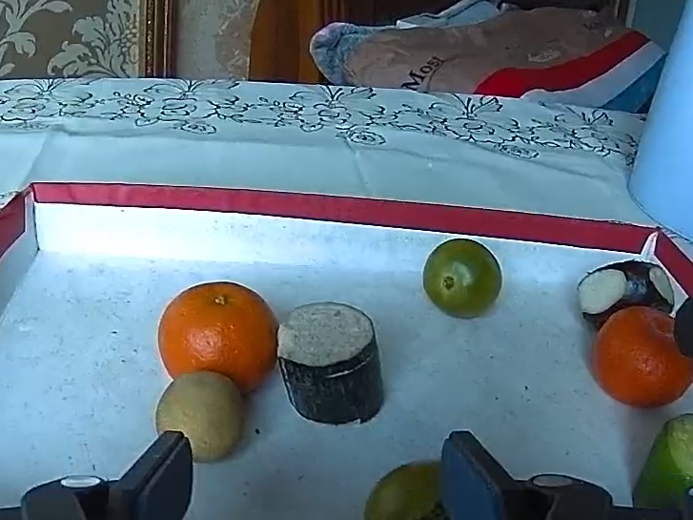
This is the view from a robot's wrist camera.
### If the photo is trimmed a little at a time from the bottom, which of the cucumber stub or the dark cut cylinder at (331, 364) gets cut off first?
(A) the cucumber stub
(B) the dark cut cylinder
A

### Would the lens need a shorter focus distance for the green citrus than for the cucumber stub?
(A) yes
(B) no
B

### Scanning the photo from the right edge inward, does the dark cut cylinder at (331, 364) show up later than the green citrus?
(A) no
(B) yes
B

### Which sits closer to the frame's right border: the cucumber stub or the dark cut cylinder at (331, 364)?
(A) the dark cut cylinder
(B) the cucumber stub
B

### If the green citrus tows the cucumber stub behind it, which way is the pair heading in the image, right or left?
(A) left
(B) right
A

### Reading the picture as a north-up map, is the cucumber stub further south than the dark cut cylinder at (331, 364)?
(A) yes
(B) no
A

